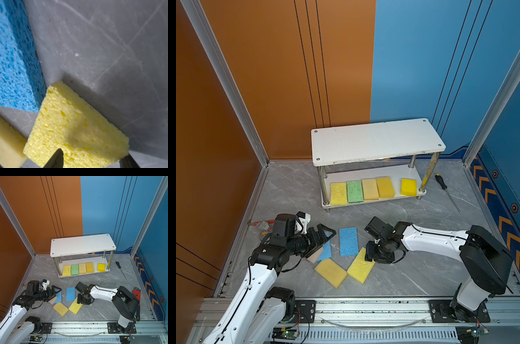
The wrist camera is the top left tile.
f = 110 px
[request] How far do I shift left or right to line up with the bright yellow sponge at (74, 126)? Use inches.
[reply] Estimate: 0.5 in left.
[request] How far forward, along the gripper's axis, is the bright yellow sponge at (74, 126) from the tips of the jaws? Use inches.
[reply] Around 0.2 in forward.
